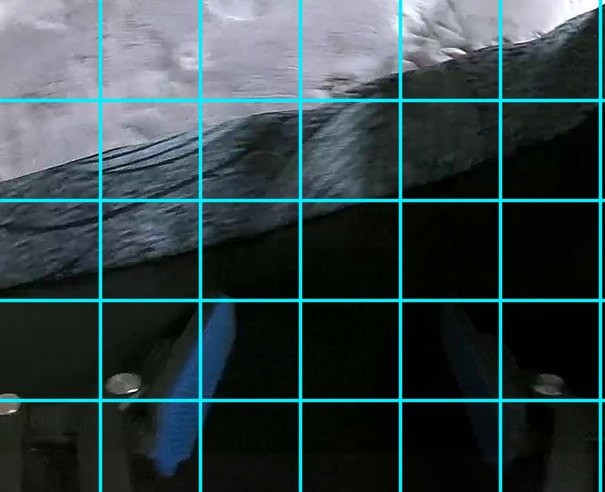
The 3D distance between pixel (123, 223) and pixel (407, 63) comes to 12 cm.
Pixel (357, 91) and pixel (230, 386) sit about 11 cm from each other.
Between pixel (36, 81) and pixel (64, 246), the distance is 7 cm.
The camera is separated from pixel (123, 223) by 14 cm.
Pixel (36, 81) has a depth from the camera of 14 cm.
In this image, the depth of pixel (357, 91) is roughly 15 cm.
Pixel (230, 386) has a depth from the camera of 14 cm.
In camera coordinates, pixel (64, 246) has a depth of 14 cm.
